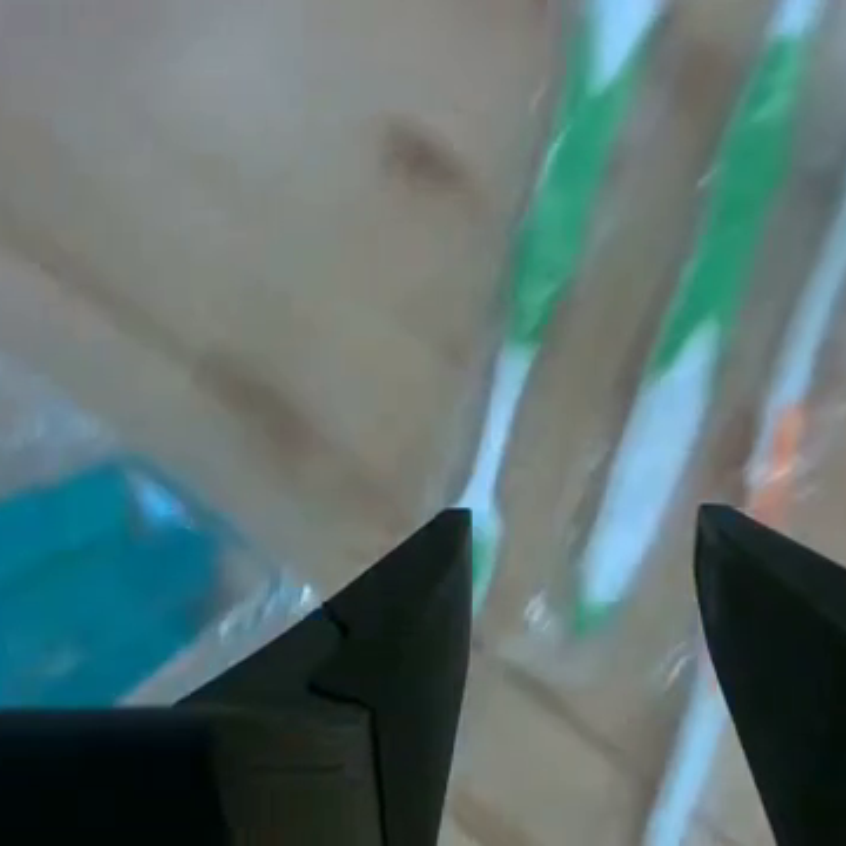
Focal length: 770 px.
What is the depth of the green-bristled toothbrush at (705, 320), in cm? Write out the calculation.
Physical span ≈ 1.3 cm
Endpoints: (667, 307), (732, 329)
Apparent span = √((732 − 667)² + (329 − 307)²) = 69 px
Depth = focal length × physical span ÷ apparent span = 770 × 1.3 ÷ 69 = 14.5 cm
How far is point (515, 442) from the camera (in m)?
0.161
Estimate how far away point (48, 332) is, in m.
0.181
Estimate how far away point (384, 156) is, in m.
0.152
